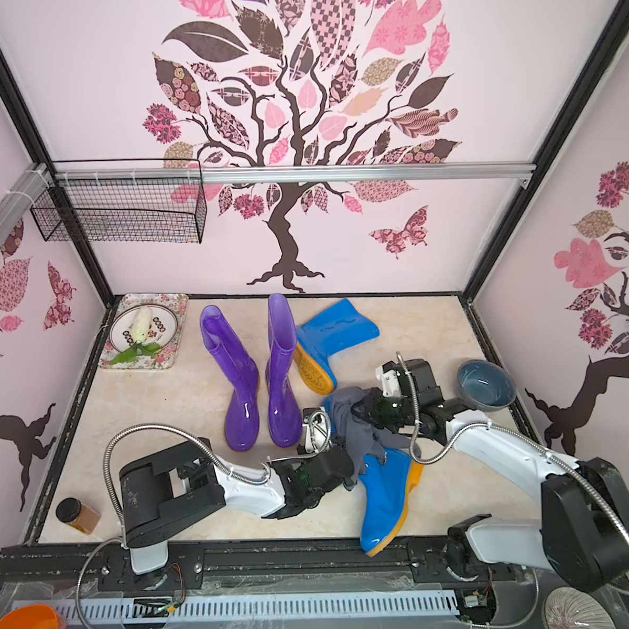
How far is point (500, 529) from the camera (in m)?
0.580
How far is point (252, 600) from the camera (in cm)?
71.8
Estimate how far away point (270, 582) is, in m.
0.738
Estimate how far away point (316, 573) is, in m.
0.745
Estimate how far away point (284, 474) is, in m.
0.654
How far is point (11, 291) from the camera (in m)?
0.818
